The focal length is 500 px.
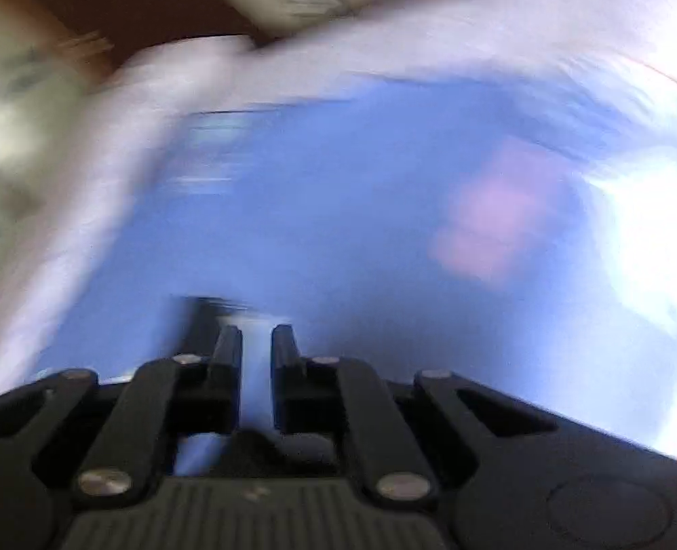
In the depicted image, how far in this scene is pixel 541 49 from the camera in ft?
0.951

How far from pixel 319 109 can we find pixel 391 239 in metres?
0.231

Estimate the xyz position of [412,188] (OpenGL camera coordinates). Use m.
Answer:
(0.049, 0.055, -0.325)

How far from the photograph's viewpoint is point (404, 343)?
0.267 metres

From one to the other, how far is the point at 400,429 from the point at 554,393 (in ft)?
0.470

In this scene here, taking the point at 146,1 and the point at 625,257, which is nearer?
the point at 625,257

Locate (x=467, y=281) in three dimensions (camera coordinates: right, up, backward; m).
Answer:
(0.066, -0.004, -0.255)

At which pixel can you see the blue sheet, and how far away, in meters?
(332, 223), 0.371 meters

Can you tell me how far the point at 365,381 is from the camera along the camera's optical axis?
3.59 inches

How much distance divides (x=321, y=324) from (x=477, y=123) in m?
0.162

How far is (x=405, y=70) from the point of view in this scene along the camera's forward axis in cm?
40.5

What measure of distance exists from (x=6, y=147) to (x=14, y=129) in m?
0.089

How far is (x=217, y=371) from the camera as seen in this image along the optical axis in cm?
9.9

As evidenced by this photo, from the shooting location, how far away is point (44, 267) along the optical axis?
2.343ft

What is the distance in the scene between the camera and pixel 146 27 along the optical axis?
2.100 m

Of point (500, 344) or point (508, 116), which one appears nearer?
point (500, 344)

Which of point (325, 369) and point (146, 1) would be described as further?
point (146, 1)

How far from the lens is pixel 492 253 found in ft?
0.828
